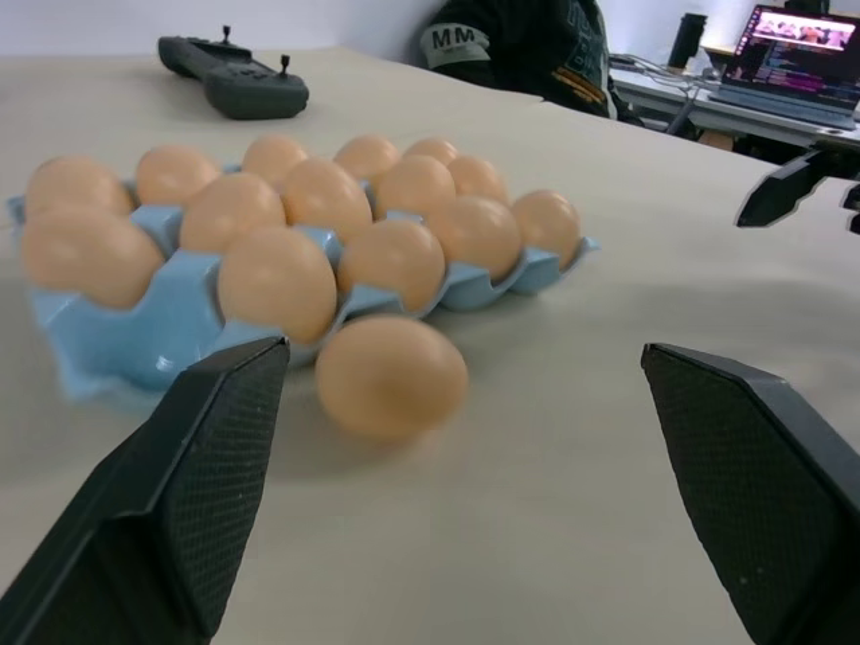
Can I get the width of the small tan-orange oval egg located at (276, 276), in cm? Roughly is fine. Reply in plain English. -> In reality, the small tan-orange oval egg located at (276, 276) is 4 cm wide.
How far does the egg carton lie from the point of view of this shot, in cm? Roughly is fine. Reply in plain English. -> The photo places the egg carton at a depth of 17 cm.
